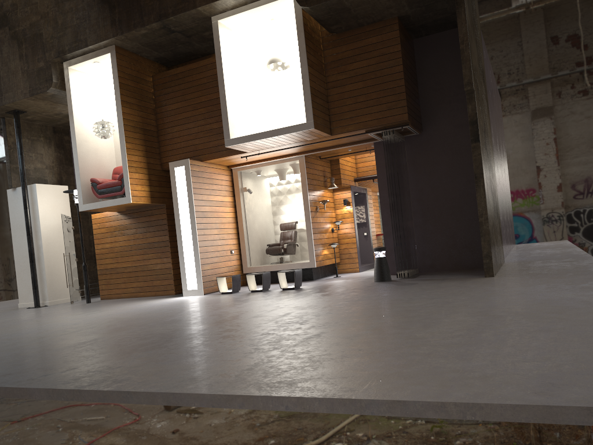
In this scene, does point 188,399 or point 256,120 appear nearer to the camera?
point 188,399

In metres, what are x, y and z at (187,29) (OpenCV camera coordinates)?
(-2.33, -4.69, 11.00)

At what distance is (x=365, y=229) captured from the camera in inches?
583

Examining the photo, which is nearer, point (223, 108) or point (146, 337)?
point (146, 337)

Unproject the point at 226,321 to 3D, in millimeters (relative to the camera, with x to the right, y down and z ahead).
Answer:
(-923, 966, 6728)

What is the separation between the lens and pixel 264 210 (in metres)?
14.1

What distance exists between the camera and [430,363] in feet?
11.6

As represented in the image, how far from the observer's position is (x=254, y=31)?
11204 millimetres

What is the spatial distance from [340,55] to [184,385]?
335 inches

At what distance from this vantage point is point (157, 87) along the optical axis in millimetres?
12368

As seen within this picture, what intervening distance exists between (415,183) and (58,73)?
8.66m

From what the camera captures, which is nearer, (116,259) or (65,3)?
(65,3)

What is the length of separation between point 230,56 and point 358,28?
2708 mm

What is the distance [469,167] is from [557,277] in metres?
3.70

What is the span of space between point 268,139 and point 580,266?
6224 millimetres

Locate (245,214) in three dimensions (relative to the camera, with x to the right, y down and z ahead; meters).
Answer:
(-1.31, -0.87, 13.14)

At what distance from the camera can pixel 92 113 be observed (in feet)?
41.2

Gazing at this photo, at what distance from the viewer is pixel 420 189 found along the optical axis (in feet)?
36.9

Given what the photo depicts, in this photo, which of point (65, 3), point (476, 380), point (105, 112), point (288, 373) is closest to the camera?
point (476, 380)

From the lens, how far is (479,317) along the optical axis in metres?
5.07

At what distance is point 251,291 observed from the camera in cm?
1094

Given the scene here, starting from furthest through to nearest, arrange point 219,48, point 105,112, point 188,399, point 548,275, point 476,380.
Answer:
point 105,112, point 219,48, point 548,275, point 188,399, point 476,380

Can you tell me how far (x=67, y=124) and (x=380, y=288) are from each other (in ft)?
35.7
